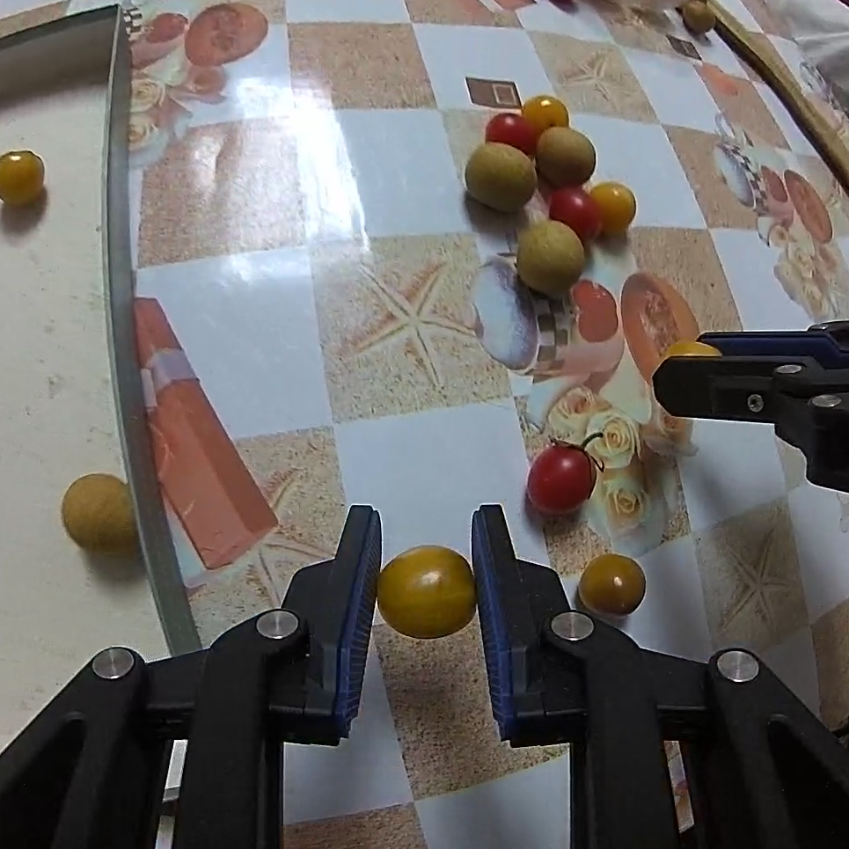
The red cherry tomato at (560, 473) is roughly two centimetres across.
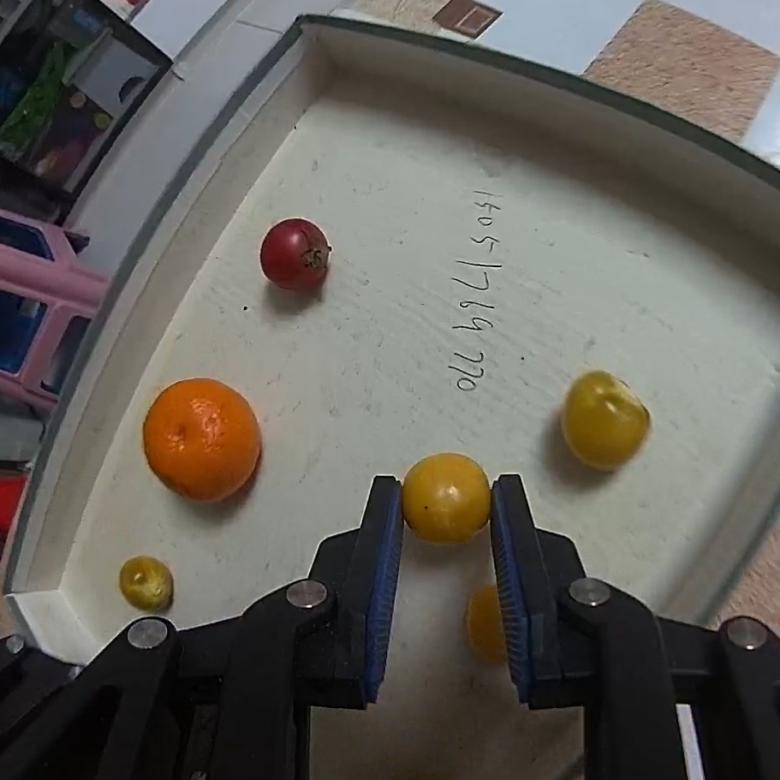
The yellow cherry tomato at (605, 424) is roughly two centimetres across.
